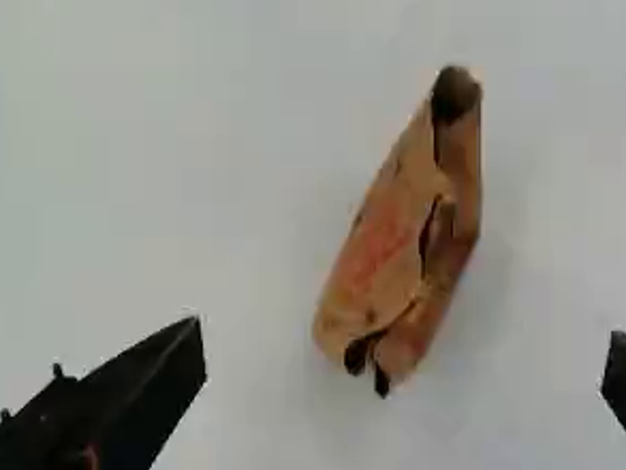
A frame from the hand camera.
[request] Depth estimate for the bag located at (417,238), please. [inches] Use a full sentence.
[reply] The camera sees the bag located at (417,238) at a depth of 21.4 in.
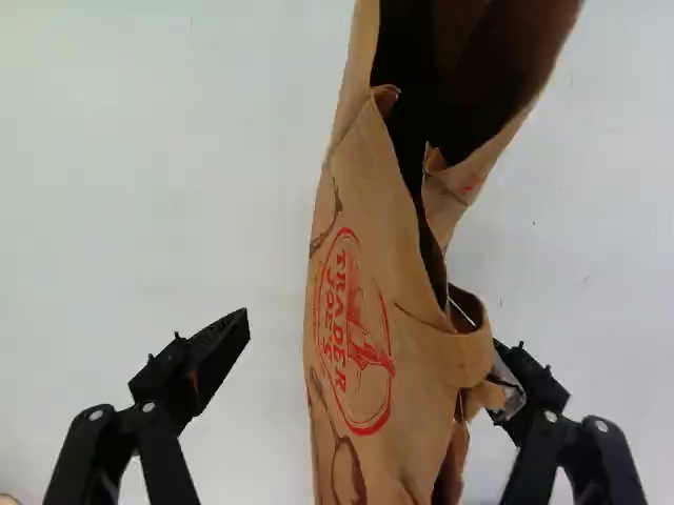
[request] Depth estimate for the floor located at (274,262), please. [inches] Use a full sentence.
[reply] The camera sees the floor located at (274,262) at a depth of 16.9 in.
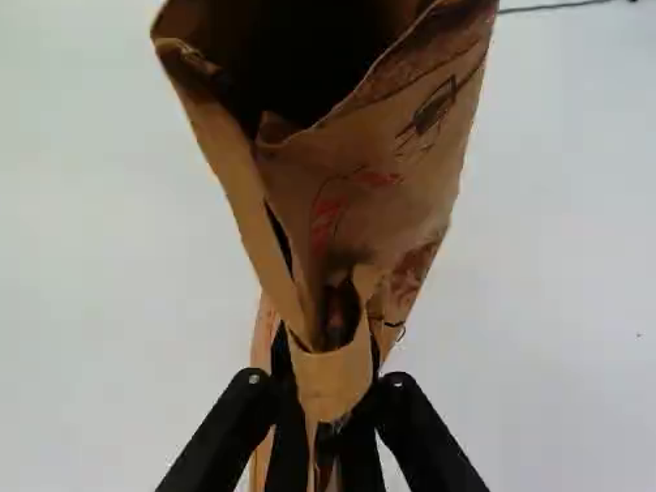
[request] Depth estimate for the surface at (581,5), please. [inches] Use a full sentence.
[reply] The camera sees the surface at (581,5) at a depth of 44.4 in.
